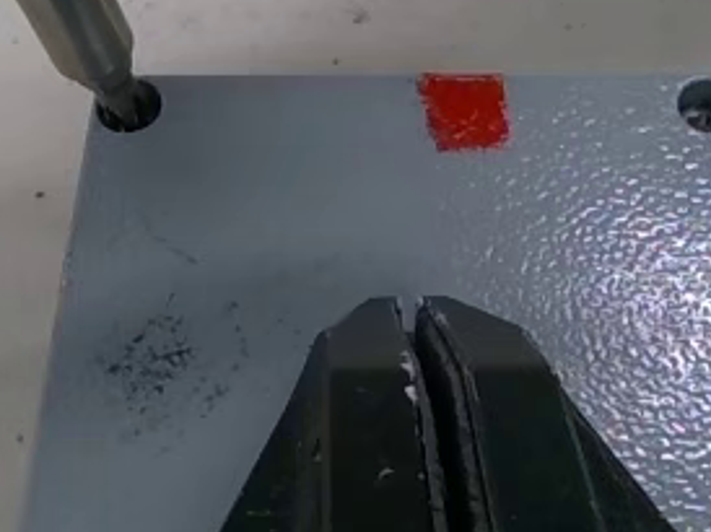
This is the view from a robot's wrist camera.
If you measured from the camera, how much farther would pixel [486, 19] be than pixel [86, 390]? 9.4 centimeters
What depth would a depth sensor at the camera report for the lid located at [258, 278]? 10.9 centimeters
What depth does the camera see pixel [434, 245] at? 10.7 centimeters
